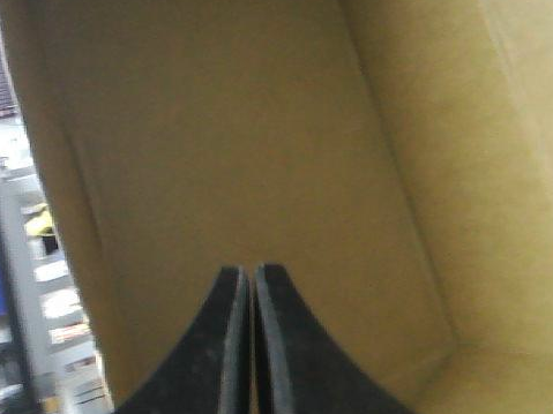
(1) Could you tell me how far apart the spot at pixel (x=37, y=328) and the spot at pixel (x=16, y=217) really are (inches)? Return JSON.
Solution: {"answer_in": 11.5}
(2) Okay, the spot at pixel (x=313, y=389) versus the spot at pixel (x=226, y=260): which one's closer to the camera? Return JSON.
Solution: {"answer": "spot at pixel (x=313, y=389)"}
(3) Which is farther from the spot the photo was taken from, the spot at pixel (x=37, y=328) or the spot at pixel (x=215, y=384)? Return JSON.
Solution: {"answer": "spot at pixel (x=37, y=328)"}
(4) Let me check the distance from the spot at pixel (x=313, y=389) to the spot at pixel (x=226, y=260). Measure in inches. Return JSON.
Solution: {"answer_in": 8.5}
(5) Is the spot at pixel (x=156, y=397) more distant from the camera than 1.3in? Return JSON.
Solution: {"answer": true}
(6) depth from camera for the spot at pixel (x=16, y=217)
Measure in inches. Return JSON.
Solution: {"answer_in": 57.2}
